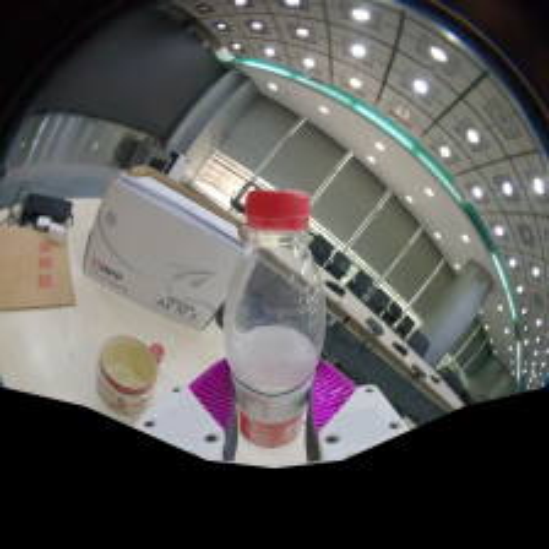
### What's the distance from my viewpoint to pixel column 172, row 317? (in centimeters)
41.6 cm

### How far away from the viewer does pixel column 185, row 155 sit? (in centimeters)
330.9 cm

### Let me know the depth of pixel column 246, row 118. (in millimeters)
4179 mm

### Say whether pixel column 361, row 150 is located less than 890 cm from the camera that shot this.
Yes

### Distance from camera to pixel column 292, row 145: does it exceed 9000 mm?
No

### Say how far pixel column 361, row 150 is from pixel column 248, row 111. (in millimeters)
2875 mm

